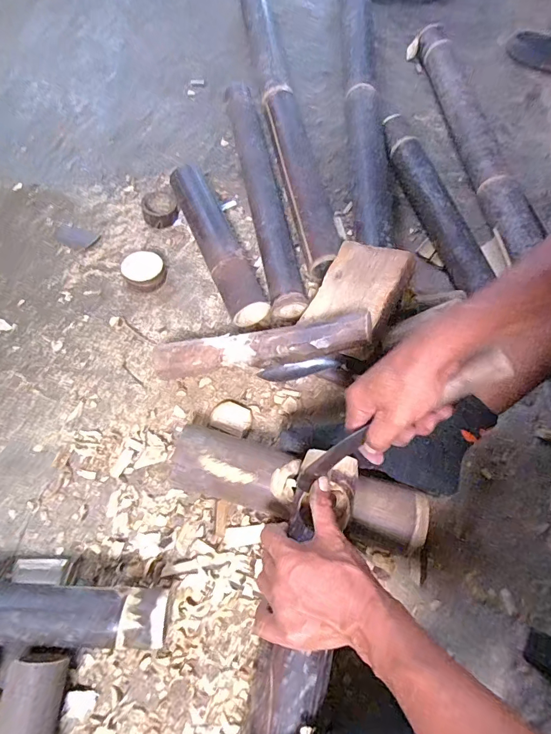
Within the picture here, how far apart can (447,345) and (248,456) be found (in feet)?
0.85

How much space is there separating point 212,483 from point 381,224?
1.514 feet

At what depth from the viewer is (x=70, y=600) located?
418 millimetres

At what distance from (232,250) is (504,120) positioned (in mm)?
672

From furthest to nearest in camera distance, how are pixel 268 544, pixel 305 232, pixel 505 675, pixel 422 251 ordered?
pixel 422 251 → pixel 305 232 → pixel 505 675 → pixel 268 544

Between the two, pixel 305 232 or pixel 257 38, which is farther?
pixel 257 38

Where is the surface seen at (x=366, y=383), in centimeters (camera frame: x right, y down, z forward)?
(8.5, 1.5, 37.9)

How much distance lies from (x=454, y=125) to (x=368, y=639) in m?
0.88

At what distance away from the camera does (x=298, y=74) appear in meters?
0.85

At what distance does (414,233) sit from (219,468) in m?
0.53

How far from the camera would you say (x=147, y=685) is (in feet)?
1.43

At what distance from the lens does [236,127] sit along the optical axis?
763mm

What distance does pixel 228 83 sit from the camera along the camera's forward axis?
2.673ft

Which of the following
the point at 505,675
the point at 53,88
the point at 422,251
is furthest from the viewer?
the point at 53,88

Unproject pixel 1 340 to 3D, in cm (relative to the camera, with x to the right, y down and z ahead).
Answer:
(-38.8, -3.7, 57.7)

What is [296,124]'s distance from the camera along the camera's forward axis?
75.9 cm

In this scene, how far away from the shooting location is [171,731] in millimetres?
421

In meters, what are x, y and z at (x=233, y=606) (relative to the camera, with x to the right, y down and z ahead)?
(-0.049, 0.279, 0.473)

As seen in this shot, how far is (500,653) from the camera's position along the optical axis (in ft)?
1.55

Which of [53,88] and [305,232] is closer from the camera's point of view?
[305,232]

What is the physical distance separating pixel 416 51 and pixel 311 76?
0.24 meters

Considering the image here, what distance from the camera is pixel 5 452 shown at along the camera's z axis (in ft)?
1.69

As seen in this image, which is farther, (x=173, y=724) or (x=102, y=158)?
(x=102, y=158)
